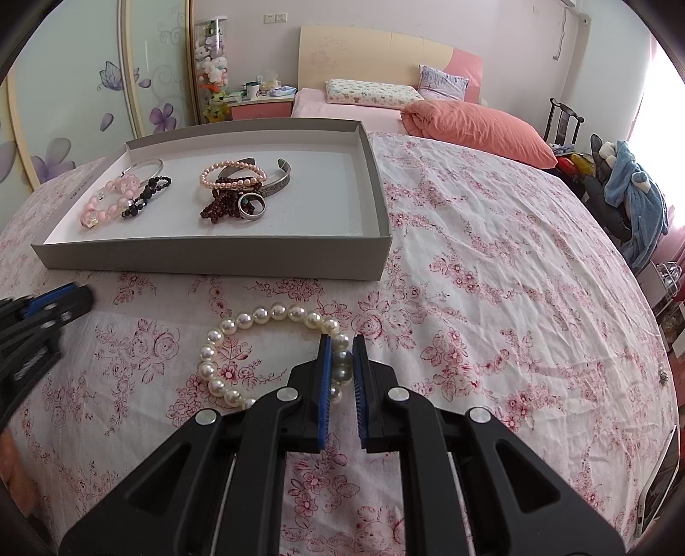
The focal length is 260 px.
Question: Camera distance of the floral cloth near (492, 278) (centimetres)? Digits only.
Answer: 16.8

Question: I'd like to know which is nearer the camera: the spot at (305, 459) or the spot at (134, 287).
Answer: spot at (305, 459)

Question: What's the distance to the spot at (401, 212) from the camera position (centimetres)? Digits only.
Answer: 20.5

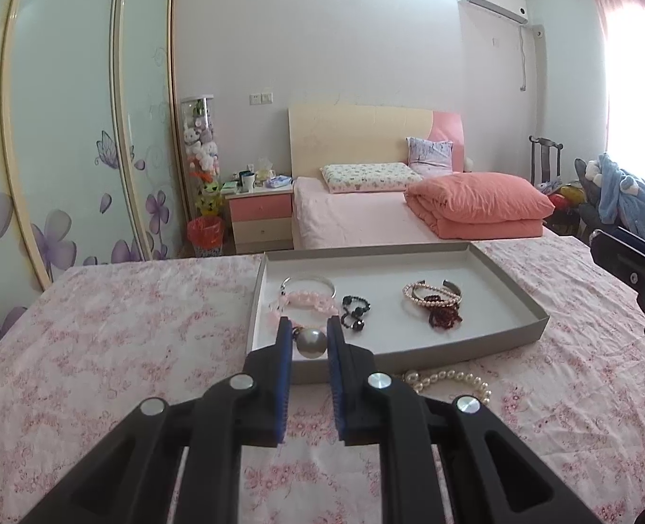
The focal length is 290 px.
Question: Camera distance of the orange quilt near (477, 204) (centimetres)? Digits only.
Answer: 114.6

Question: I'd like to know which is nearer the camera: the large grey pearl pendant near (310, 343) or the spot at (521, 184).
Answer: large grey pearl pendant near (310, 343)

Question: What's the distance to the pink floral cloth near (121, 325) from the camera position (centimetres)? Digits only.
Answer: 30.5

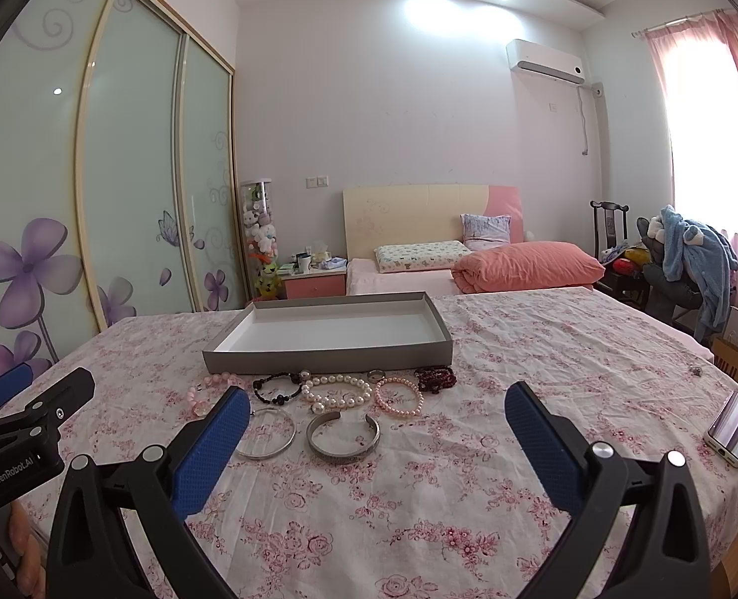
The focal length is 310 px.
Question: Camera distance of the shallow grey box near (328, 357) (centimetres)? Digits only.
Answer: 35.9

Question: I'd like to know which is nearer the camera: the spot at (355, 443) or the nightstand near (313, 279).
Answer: spot at (355, 443)

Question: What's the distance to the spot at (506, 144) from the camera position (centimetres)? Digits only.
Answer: 222.2

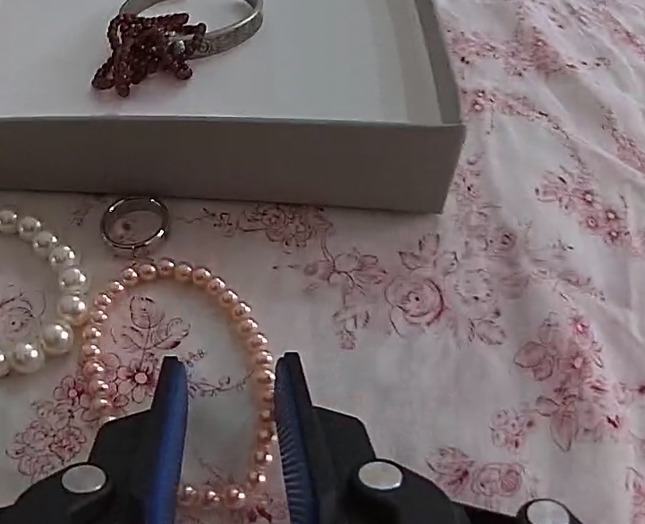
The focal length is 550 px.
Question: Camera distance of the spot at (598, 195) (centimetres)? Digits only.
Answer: 18.1

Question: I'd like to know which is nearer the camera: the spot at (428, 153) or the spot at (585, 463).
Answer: spot at (585, 463)

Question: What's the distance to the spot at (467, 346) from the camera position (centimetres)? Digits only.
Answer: 14.4

